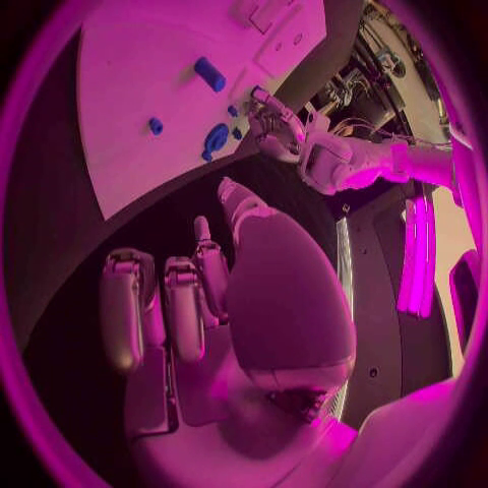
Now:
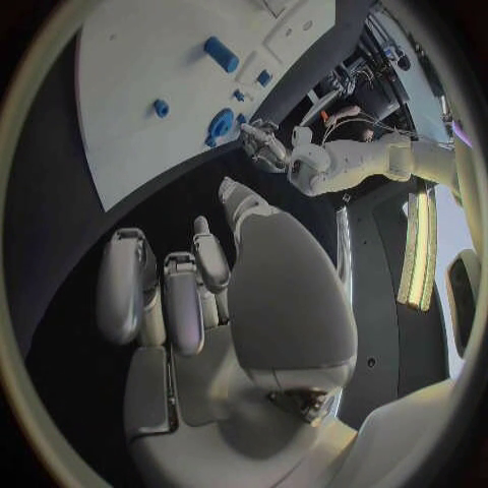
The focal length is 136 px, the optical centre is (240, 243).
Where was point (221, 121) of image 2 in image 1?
[216, 136]
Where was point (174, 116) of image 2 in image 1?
[169, 133]
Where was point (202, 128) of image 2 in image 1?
[198, 143]
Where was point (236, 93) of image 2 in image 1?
[230, 108]
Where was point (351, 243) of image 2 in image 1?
[351, 253]
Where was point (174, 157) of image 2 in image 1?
[171, 170]
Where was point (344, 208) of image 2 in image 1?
[343, 219]
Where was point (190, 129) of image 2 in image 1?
[186, 144]
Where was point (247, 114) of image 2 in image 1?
[242, 128]
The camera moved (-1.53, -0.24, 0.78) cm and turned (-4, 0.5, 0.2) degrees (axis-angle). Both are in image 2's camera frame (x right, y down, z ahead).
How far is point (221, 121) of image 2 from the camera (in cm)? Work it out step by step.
Same point in image 1: (216, 136)
Lens distortion: too large to triangulate
Estimated depth ≈ 22.1 cm
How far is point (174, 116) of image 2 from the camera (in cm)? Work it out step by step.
Same point in image 1: (169, 133)
Lens distortion: too large to triangulate
Estimated depth ≈ 13.7 cm
